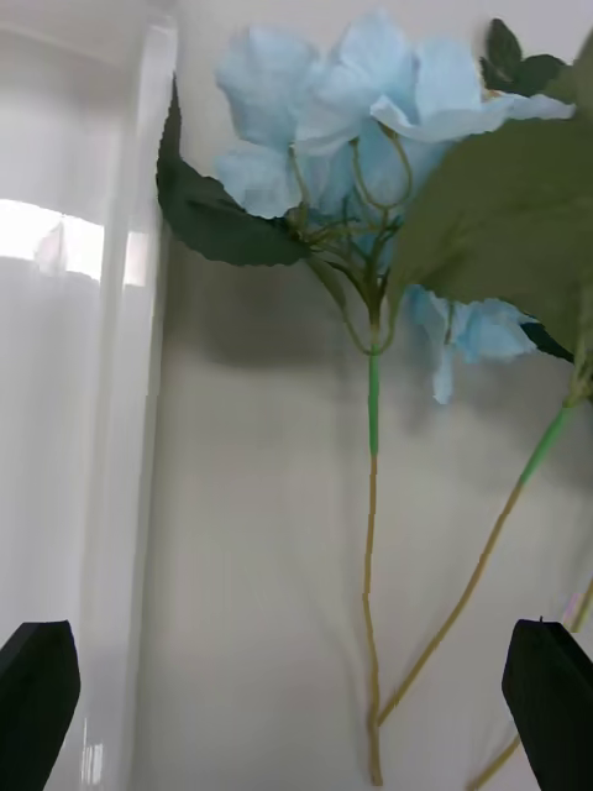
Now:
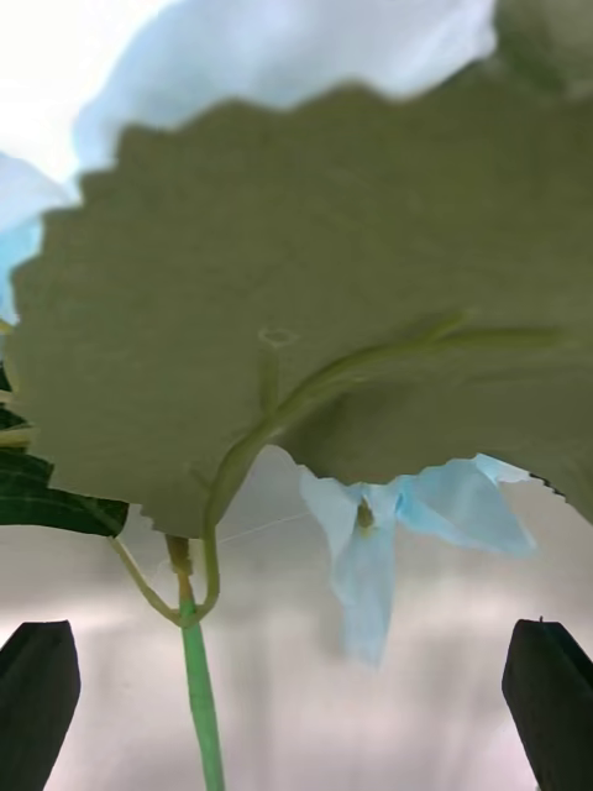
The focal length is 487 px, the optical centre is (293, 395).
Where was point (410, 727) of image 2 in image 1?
[442, 485]
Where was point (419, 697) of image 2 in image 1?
[448, 470]
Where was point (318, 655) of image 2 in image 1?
[398, 431]
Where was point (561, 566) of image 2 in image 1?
[528, 417]
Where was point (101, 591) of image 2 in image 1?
[292, 367]
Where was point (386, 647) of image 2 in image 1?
[433, 436]
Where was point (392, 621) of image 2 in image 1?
[437, 423]
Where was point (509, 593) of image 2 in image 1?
[499, 425]
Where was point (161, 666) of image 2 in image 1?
[319, 416]
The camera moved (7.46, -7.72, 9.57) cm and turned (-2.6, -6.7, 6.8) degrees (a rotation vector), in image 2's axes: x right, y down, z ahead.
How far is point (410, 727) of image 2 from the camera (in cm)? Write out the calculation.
Match in image 1: (442, 485)
Lens distortion: small
Without the rotation = (442, 485) rotated by (2.6, 6.7, -6.8) degrees = (514, 444)
Parallax in y = 444 - 727 = -283 px
Pixels from centre = 444 - 395 = 49 px
Depth = (focal length * move down - pixels from centre * move ahead) / parallax = (487 * (-7.72) - 49 * 9.57) / (-283) = (-3759.64 - 468.93) / (-283) = -4228.57 / (-283) = 14.9 cm
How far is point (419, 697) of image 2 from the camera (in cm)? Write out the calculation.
Match in image 1: (448, 470)
Lens distortion: small
Without the rotation = (448, 470) rotated by (2.6, 6.7, -6.8) degrees = (519, 427)
Parallax in y = 427 - 697 = -270 px
Pixels from centre = 427 - 395 = 32 px
Depth = (focal length * move down - pixels from centre * move ahead) / parallax = (487 * (-7.72) - 32 * 9.57) / (-270) = (-3759.64 - 306.24) / (-270) = -4065.88 / (-270) = 15.1 cm
